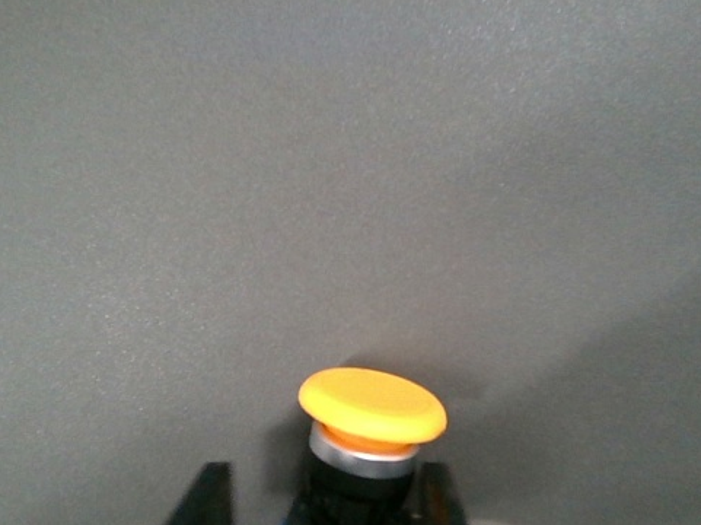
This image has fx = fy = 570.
Estimate depth: the yellow button. Reply in plain English. Answer: Looks like 14.0 cm.
The yellow button — how long is it? Reply in plain English. Answer: Looks like 3.7 cm.
